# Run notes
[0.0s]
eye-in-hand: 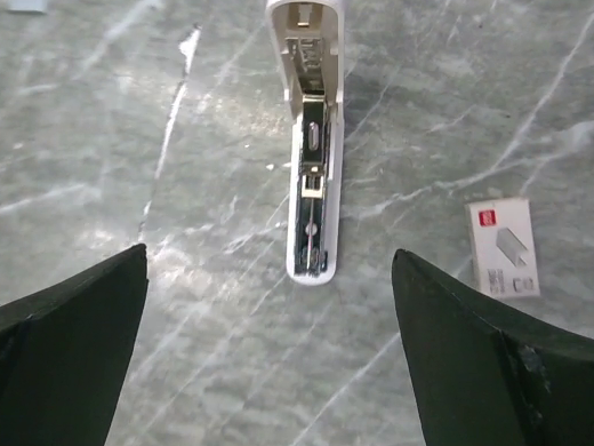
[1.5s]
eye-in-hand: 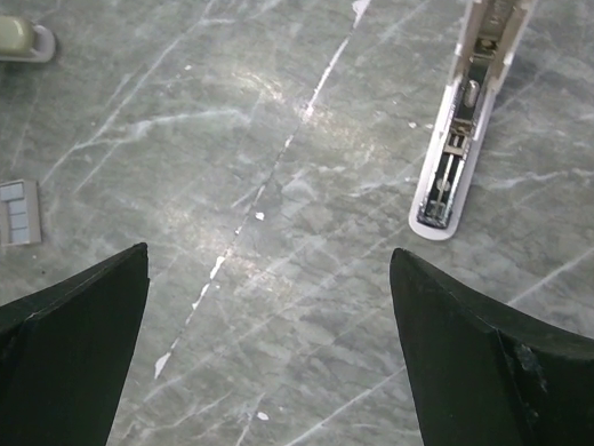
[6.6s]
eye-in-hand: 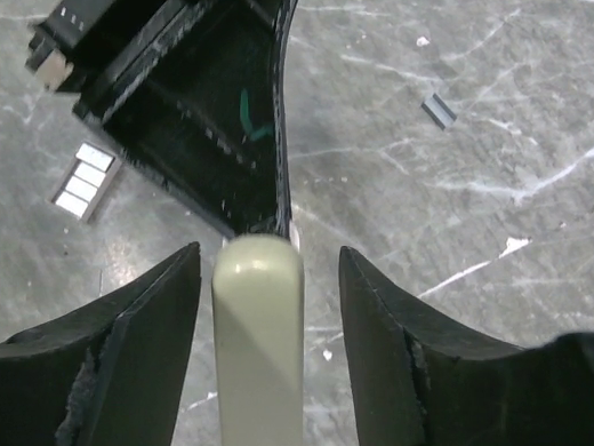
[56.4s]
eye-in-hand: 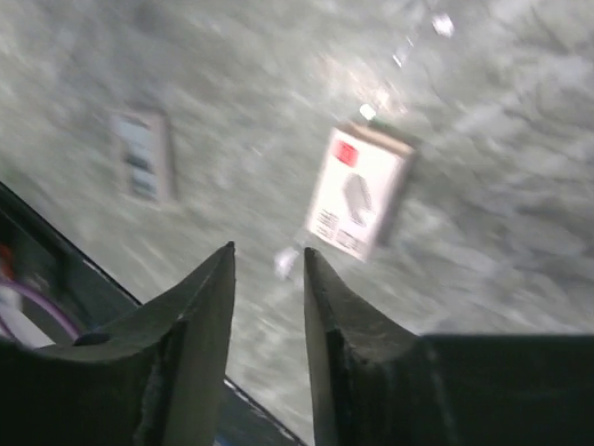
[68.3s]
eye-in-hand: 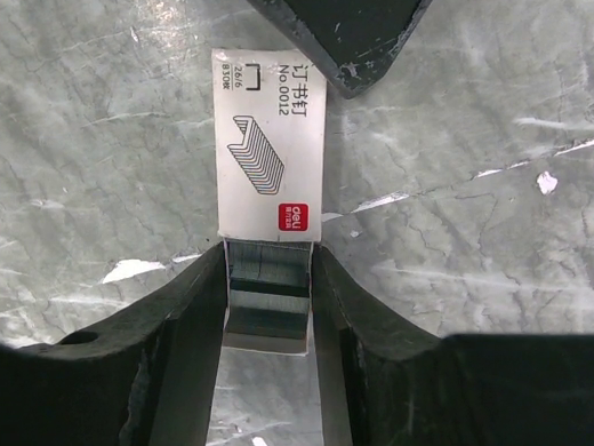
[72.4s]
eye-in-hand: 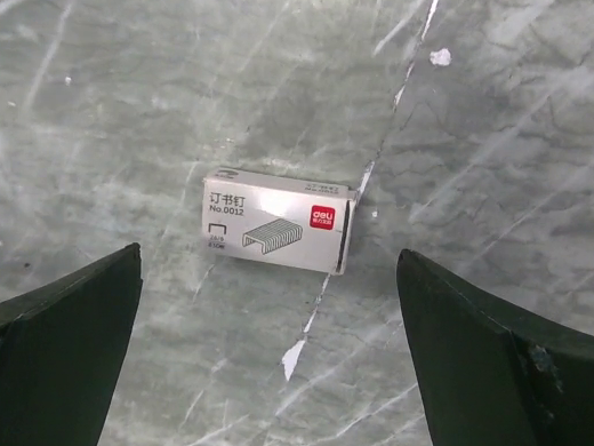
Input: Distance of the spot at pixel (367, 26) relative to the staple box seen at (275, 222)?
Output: ~7.6 centimeters
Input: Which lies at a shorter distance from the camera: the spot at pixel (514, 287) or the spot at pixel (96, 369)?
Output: the spot at pixel (96, 369)
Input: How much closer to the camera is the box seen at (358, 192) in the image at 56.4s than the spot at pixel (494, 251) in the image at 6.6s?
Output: 14.9 centimeters
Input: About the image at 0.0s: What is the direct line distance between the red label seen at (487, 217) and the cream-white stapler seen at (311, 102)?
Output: ~11.5 centimeters
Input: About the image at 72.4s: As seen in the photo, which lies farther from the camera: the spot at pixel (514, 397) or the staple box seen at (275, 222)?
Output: the staple box seen at (275, 222)
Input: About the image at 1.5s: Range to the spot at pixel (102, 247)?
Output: ~36.0 centimeters
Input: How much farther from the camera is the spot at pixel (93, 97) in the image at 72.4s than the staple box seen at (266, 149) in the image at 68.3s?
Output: 5.3 centimeters
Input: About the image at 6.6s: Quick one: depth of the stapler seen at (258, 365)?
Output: ~14.1 centimeters
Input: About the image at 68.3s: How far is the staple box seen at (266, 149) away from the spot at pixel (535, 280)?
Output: ~10.1 centimeters
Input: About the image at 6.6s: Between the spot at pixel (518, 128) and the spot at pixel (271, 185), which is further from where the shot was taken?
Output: the spot at pixel (518, 128)
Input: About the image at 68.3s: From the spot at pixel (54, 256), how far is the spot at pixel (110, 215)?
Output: ~2.8 centimeters
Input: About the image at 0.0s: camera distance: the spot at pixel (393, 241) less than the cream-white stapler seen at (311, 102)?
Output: no
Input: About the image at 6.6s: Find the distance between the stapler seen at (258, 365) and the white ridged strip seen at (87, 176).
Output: ~24.6 centimeters
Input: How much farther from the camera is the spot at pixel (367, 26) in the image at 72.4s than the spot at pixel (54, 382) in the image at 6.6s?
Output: 9.6 centimeters
